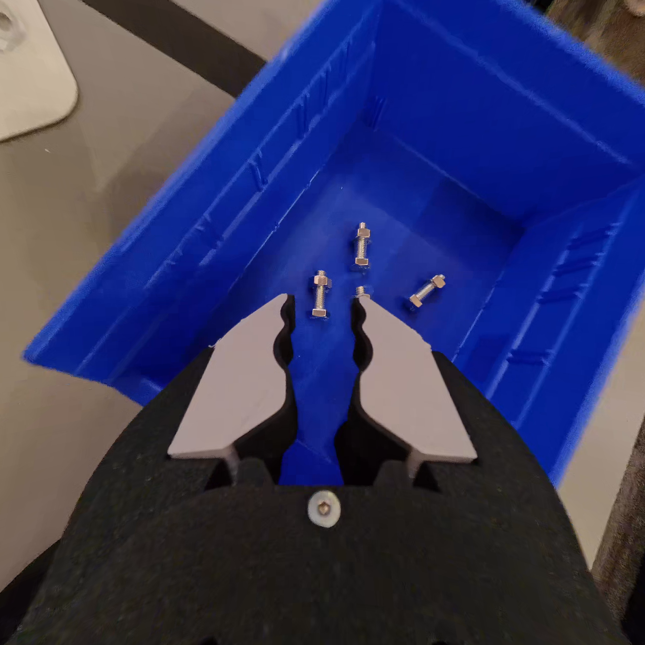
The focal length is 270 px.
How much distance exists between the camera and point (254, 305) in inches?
8.45

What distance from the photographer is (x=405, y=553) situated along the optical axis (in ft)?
0.144

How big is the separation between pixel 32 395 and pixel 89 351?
0.410 feet

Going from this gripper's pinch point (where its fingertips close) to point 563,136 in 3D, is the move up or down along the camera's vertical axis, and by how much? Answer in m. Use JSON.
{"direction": "up", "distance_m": 0.109}

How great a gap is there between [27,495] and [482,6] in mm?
419

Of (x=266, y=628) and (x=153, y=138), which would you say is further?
(x=153, y=138)

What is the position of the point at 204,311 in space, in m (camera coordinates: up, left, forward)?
(0.008, 0.086, 0.197)

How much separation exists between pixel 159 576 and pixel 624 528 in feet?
5.256

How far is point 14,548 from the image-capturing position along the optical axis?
0.182 meters

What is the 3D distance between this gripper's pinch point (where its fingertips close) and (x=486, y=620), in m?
0.119

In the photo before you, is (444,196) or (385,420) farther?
(444,196)

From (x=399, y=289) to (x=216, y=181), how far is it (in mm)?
156

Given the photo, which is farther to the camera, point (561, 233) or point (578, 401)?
point (561, 233)

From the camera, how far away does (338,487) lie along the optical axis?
2.05 inches

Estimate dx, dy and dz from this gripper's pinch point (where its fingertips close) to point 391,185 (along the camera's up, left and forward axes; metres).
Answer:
(0.109, -0.060, 0.095)

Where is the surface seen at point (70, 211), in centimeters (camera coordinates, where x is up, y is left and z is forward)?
(8.6, 19.6, 21.0)

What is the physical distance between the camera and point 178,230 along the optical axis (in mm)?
132

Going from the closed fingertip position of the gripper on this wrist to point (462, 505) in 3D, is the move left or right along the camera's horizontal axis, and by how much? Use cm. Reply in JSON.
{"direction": "right", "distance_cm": 2.6}

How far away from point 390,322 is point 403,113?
209mm

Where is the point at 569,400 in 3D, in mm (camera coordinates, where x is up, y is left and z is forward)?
(-38, -118, 130)

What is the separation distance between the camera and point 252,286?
0.216 m

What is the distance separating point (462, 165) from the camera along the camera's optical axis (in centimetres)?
22.8

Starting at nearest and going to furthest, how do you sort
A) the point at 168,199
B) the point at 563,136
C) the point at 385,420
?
the point at 385,420, the point at 168,199, the point at 563,136

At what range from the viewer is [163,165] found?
0.221 metres

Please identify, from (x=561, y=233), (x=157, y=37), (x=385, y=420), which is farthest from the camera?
(x=157, y=37)

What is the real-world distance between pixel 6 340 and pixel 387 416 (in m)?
0.276

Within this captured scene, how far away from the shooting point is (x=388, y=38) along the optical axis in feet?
0.605
